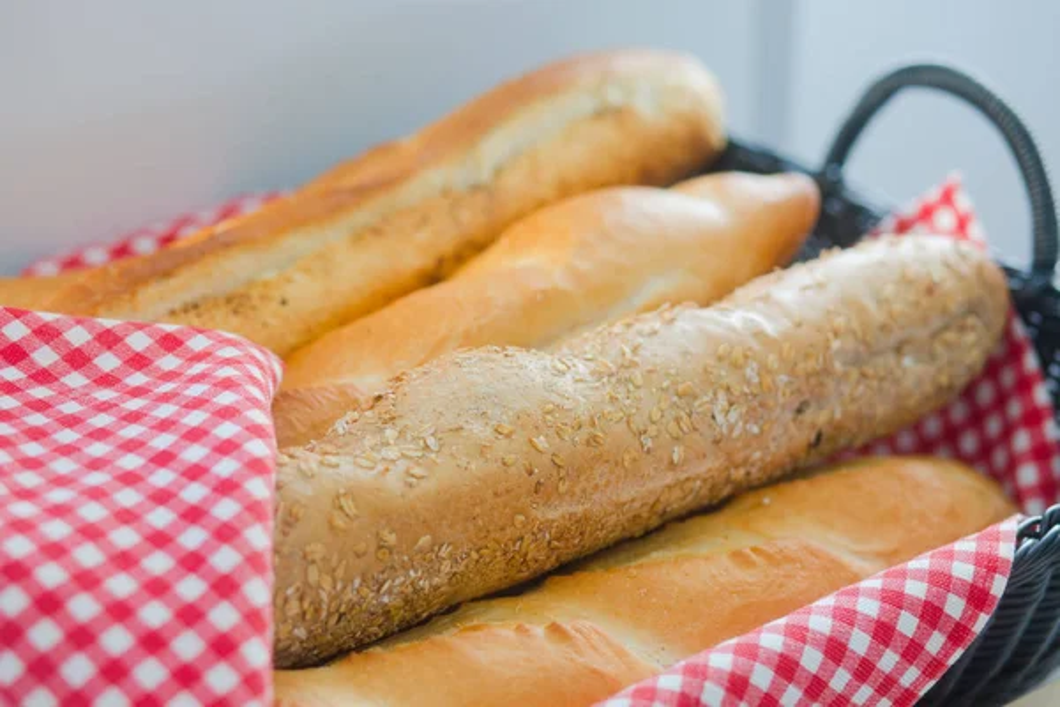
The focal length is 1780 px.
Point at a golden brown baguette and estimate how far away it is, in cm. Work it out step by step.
Location: (613, 433)
Edges: (274, 566), (1000, 285)
Size in pixels = √((1000 − 274)² + (566 − 285)²) = 778 px
Physical size ≈ 28.2 cm
Depth = focal length × physical size / size in pixels = 1780 × 28.2 / 778 = 64.5 cm
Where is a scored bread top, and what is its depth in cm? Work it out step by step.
Location: (423, 198)
Edges: (62, 310), (714, 82)
Size in pixels = √((714 − 62)² + (310 − 82)²) = 691 px
Physical size ≈ 29.8 cm
Depth = focal length × physical size / size in pixels = 1780 × 29.8 / 691 = 76.8 cm
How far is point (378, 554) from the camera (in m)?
0.594
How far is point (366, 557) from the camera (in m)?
0.592
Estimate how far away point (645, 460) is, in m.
0.646
